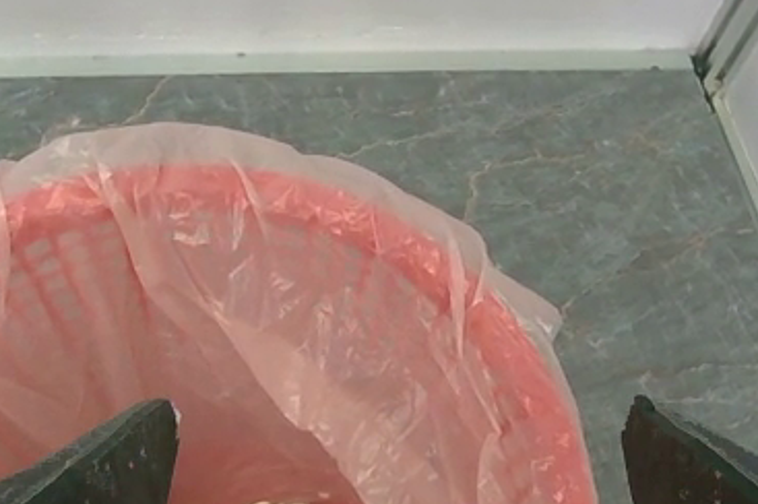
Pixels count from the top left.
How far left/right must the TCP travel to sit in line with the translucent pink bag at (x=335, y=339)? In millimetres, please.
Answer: 24 millimetres left
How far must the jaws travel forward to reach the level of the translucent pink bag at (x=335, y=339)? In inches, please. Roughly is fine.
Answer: 4 inches
